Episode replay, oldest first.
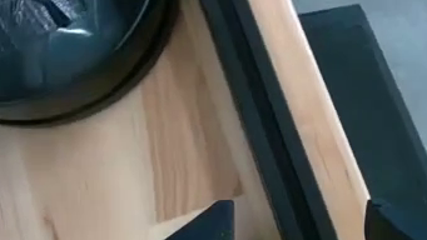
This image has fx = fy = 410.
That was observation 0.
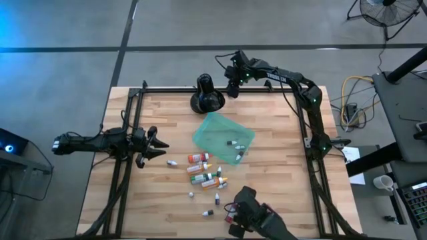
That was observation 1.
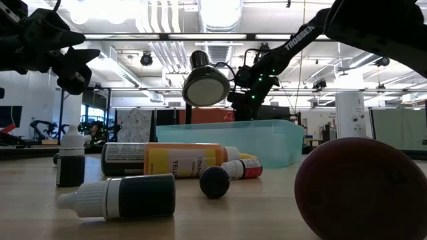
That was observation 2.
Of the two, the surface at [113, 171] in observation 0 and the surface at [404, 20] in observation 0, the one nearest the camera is the surface at [113, 171] in observation 0.
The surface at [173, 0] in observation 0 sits 203 mm from the camera.
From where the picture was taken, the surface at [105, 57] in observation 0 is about 174 mm away.
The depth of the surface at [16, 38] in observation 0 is 177 mm.
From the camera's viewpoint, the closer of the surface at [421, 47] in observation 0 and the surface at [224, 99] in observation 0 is the surface at [224, 99] in observation 0.
